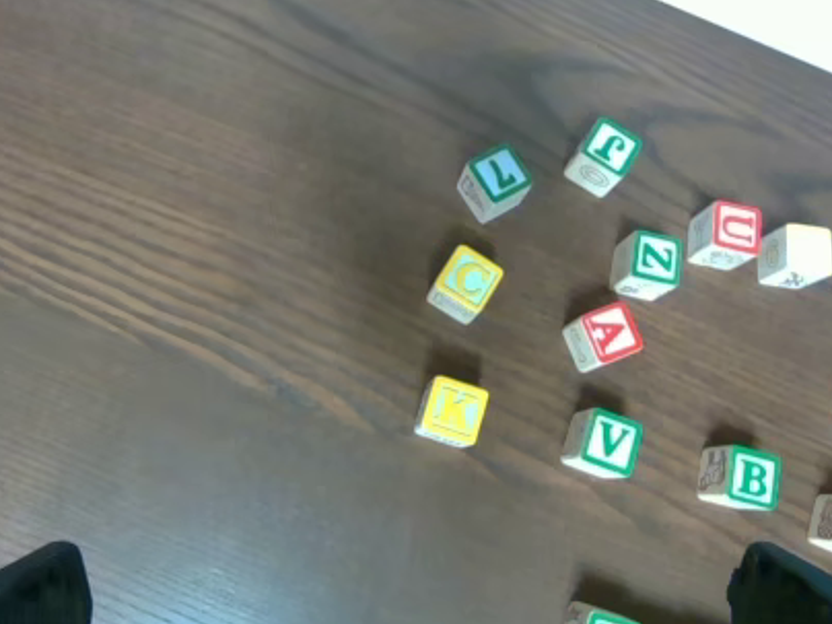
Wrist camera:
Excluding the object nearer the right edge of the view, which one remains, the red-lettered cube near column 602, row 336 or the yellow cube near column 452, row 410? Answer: the yellow cube
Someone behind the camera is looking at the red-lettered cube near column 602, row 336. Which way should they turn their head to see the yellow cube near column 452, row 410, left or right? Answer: left
